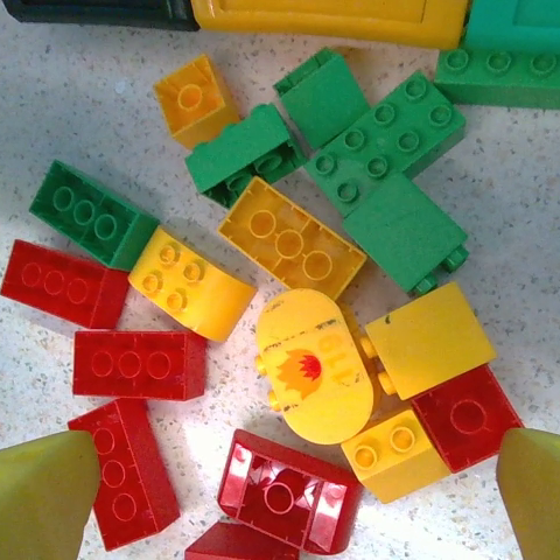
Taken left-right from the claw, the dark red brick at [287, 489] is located 3 mm to the left.
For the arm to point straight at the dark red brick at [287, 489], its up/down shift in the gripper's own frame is 89 mm down.
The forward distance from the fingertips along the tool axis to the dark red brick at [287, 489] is 65 mm.
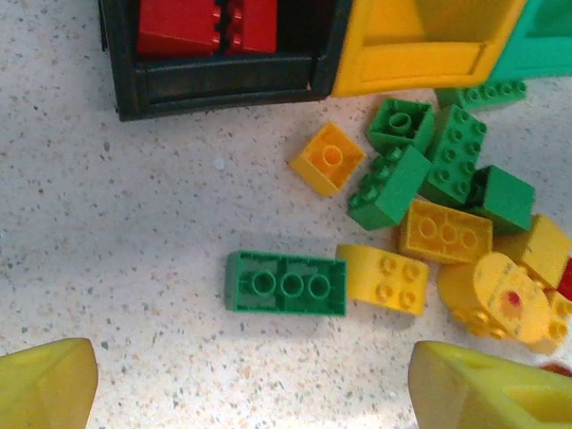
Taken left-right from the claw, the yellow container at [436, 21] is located 131 mm to the right.
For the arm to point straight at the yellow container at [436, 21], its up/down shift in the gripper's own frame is 61 mm up.
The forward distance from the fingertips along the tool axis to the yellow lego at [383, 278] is 131 mm.
